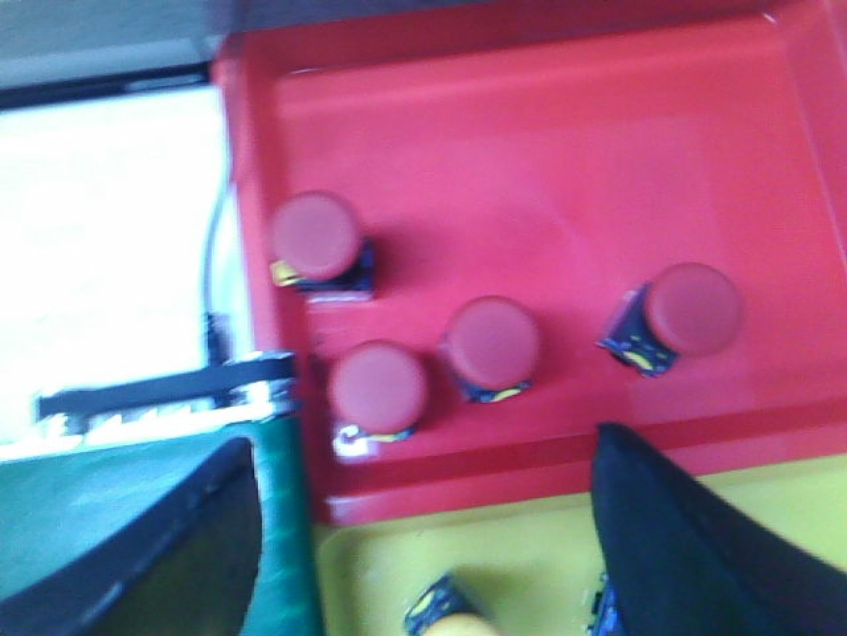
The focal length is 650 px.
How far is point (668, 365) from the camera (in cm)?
29.1
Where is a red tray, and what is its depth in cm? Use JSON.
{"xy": [539, 153], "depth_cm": 35.5}
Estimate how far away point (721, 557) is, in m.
0.073
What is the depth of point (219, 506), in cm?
9.2
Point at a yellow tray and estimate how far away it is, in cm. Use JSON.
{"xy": [527, 555], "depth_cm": 31.9}
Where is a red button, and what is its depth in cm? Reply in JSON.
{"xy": [692, 310], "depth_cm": 26.3}
